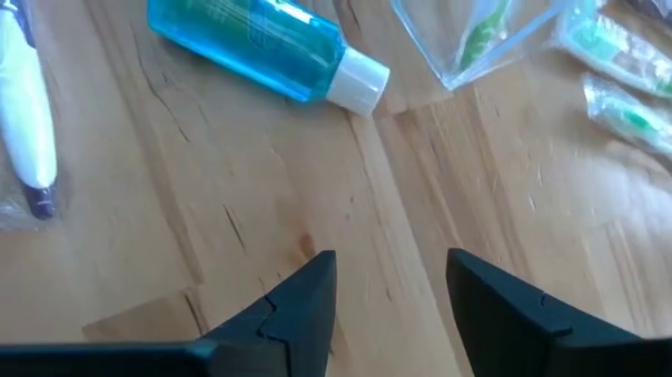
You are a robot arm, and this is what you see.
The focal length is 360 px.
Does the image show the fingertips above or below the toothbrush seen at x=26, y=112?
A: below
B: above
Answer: A
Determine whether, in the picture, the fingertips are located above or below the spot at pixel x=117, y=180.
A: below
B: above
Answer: A
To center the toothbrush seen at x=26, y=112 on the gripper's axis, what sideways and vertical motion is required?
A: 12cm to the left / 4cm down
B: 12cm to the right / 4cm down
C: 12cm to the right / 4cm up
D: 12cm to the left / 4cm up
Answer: D
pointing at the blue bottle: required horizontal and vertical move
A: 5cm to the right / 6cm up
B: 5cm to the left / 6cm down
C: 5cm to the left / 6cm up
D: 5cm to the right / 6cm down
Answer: C
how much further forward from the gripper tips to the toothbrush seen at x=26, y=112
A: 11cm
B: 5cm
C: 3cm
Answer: C
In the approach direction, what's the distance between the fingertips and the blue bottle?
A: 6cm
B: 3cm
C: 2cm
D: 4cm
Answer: D
